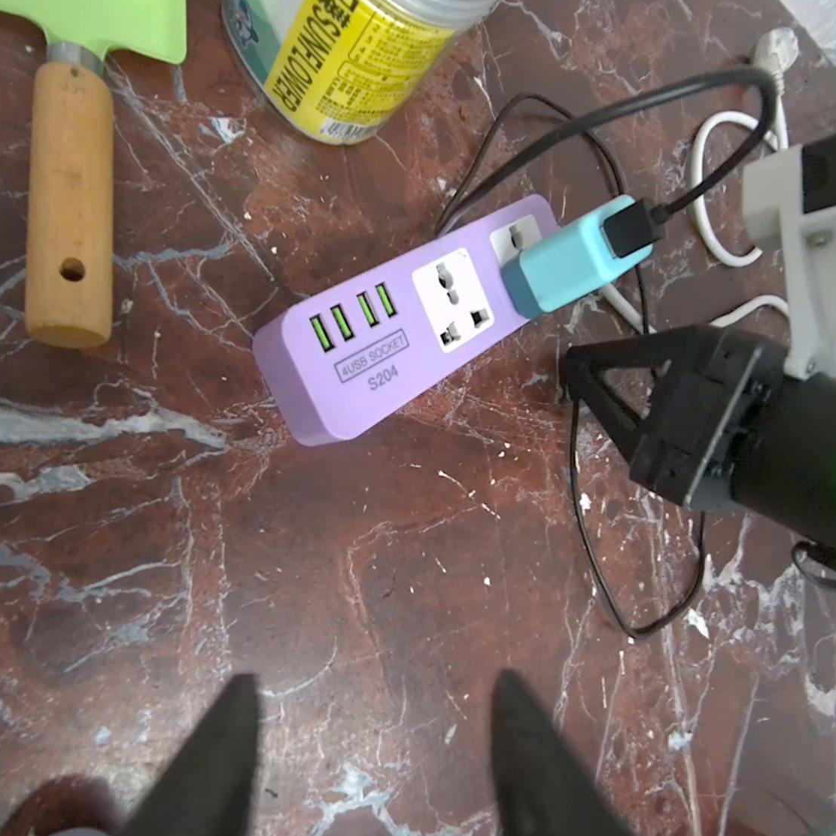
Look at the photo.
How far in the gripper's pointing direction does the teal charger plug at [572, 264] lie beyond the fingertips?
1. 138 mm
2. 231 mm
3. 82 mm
1. 138 mm
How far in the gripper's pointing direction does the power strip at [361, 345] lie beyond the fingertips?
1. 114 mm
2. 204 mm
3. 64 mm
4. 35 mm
1. 114 mm
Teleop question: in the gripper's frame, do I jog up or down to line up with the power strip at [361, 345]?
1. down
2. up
2. up
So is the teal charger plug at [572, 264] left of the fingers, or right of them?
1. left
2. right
2. right
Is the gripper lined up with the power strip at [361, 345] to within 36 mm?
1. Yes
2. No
1. Yes
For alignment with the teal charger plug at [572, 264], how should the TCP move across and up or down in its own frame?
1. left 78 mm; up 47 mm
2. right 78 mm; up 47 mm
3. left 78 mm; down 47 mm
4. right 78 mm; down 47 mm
2. right 78 mm; up 47 mm
